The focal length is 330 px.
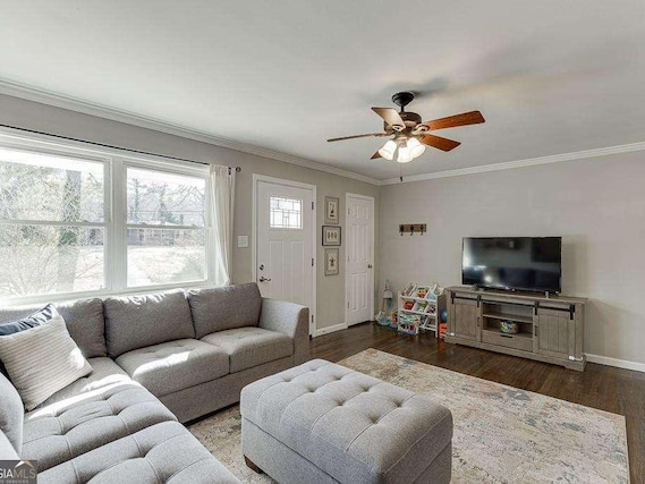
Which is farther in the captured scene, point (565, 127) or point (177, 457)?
point (565, 127)

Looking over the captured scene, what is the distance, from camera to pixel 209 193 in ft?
11.6

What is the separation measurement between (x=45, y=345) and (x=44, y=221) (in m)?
1.15

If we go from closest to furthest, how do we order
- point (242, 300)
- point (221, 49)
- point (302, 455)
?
1. point (302, 455)
2. point (221, 49)
3. point (242, 300)

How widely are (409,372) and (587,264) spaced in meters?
2.46

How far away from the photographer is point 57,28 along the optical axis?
67.9 inches

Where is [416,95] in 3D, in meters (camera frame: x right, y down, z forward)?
(0.70, -1.08, 2.43)

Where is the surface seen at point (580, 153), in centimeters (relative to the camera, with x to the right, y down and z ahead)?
(300, -102, 376)

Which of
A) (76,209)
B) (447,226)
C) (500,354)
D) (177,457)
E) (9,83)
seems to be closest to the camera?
(177,457)

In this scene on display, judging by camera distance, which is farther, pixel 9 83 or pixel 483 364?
pixel 483 364

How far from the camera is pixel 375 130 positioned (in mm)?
3193

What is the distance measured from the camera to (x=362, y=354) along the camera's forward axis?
3897 millimetres

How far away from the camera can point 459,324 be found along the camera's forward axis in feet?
14.0

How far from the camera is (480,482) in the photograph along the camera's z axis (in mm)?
1815

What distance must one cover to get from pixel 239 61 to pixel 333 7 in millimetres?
741

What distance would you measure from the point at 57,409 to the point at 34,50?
1.98 m

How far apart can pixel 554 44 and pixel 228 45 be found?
1.79 metres

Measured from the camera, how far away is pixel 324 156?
4.21m

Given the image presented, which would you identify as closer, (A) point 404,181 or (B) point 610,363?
(B) point 610,363

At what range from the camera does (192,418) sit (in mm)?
2381

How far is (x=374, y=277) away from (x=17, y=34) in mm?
4945

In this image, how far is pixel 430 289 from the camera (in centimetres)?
483

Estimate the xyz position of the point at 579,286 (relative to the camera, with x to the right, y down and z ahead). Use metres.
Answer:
(3.01, 0.52, 3.80)
